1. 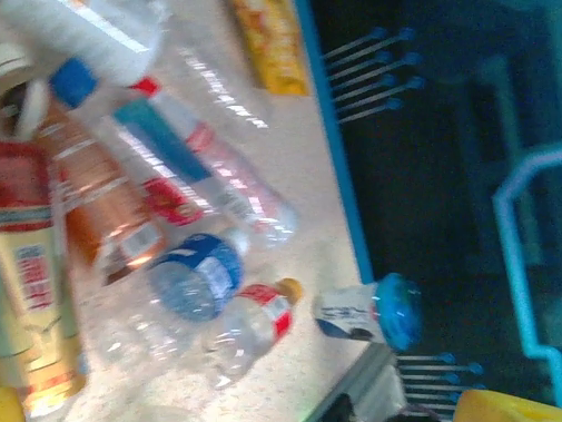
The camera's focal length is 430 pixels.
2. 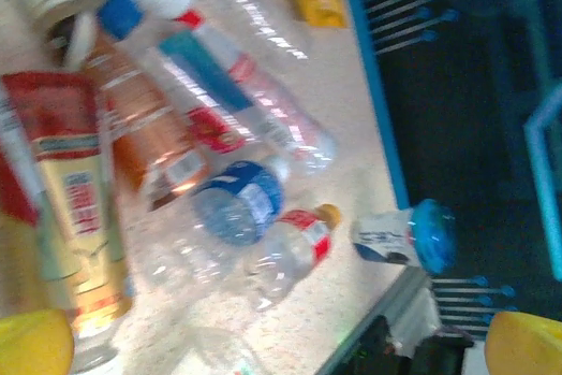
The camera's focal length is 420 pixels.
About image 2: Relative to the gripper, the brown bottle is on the left.
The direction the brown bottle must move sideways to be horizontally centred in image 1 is right.
